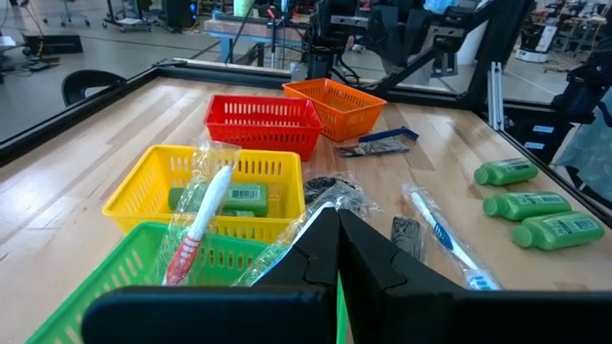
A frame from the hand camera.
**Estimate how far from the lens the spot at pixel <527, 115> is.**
Around 31.0 in.

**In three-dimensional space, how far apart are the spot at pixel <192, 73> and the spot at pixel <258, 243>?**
About 26.8 in apart.

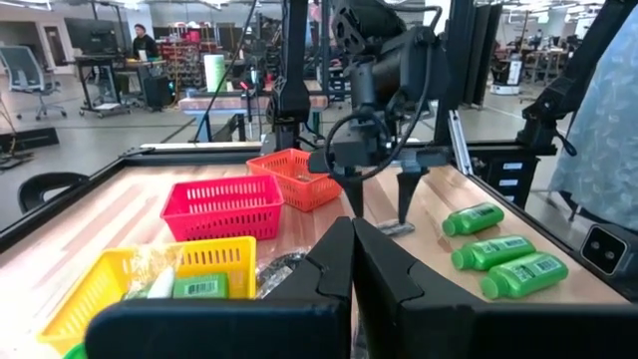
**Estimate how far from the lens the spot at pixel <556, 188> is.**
Around 117.9 in.

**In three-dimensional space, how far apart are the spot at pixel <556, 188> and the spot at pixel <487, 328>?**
About 145.0 in apart.

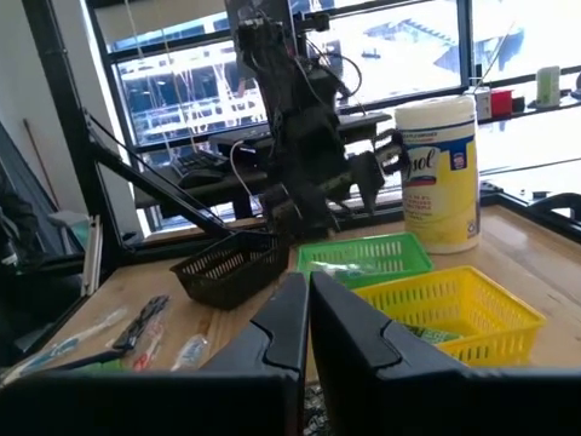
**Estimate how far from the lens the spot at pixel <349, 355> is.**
Around 2.7 in.

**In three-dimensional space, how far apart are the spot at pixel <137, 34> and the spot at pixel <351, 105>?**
About 72.0 in apart.

